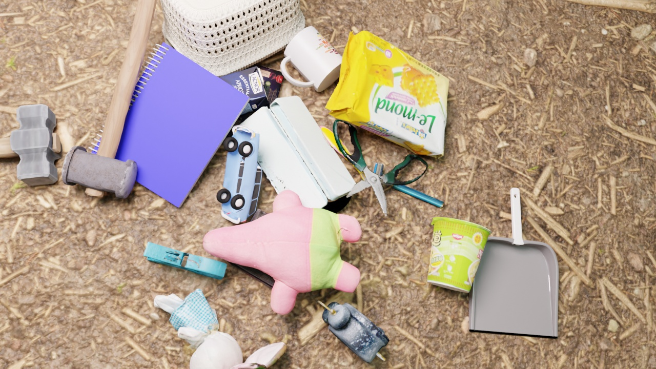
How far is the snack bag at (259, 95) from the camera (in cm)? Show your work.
Opposite edges: (280, 72), (236, 124)
Real size: about 12.0 cm
Apparent size = sqrt((280 - 236)^2 + (124 - 72)^2) = 68 px
Focal length: about 470 px
Distance from the camera = focal length * real size / apparent size = 470 * 12.0 / 68 = 82.9 cm
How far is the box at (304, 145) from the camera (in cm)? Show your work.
Opposite edges: (261, 107), (327, 205)
Real size: about 19.9 cm
Apparent size = sqrt((327 - 261)^2 + (205 - 107)^2) = 118 px
Distance from the camera = focal length * real size / apparent size = 470 * 19.9 / 118 = 79.3 cm
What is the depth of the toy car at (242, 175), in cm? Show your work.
Opposite edges: (247, 128), (234, 223)
Real size: about 15.3 cm
Apparent size = sqrt((247 - 234)^2 + (223 - 128)^2) = 96 px
Distance from the camera = focal length * real size / apparent size = 470 * 15.3 / 96 = 74.9 cm
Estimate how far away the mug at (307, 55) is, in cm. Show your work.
Opposite edges: (290, 40), (332, 83)
Real size: about 10.8 cm
Apparent size = sqrt((332 - 290)^2 + (83 - 40)^2) = 60 px
Distance from the camera = focal length * real size / apparent size = 470 * 10.8 / 60 = 84.6 cm
